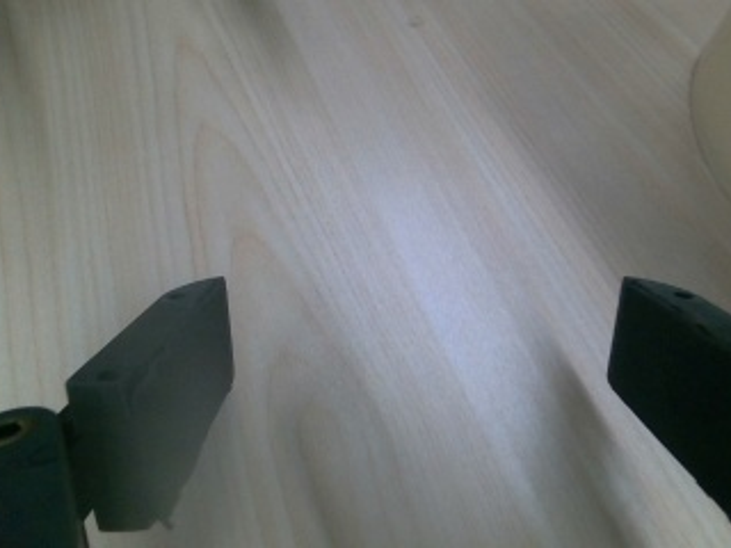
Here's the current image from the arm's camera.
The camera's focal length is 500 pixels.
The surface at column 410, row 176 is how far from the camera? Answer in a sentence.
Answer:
From the lens, the surface at column 410, row 176 is about 145 mm away.
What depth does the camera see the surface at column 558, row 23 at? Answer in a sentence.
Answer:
The surface at column 558, row 23 sits 172 mm from the camera.
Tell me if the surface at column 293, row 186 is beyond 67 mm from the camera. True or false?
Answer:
True.
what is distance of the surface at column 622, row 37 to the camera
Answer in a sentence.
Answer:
The range from the camera to the surface at column 622, row 37 is 167 mm.
